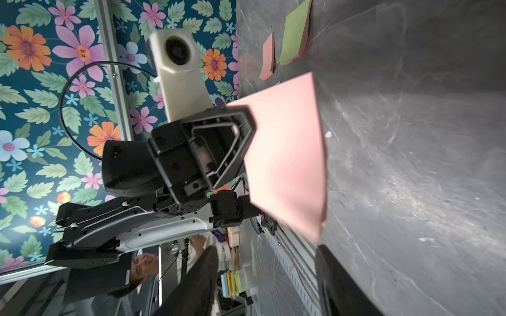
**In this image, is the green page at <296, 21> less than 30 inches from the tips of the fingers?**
Yes.

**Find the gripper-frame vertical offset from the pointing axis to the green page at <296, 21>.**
5.6 inches up.

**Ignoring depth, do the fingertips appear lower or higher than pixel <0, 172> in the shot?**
Lower.

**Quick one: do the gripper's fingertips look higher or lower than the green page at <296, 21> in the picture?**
Lower.

